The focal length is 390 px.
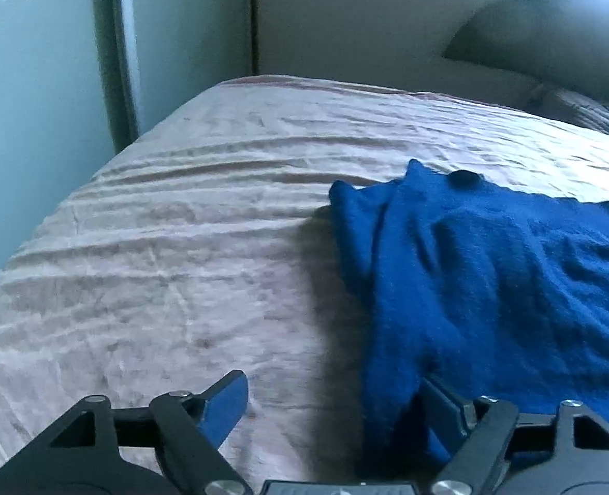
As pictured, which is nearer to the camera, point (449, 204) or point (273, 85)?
point (449, 204)

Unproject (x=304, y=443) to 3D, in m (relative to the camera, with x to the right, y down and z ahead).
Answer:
(-0.001, 0.082, 0.147)

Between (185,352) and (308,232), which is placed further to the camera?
(308,232)

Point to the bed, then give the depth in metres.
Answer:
[163,250], 0.252 metres

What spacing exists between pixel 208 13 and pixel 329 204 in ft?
3.405

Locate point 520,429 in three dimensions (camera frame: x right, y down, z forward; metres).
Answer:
(0.053, 0.044, 0.076)

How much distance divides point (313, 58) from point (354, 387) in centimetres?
139.8

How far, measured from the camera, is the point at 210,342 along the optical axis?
19.0 cm

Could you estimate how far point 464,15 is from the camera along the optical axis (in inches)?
43.11

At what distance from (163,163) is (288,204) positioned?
0.154 m

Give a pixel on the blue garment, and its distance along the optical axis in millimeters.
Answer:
(525, 293), 184 millimeters

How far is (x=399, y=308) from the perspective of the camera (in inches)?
7.13

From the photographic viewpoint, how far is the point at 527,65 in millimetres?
1122

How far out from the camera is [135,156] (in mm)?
388

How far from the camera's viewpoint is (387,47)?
1242 mm

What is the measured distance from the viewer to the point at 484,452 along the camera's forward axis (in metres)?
0.065

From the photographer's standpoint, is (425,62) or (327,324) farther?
(425,62)

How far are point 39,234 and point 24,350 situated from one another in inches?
5.31

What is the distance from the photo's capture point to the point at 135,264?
0.240 m
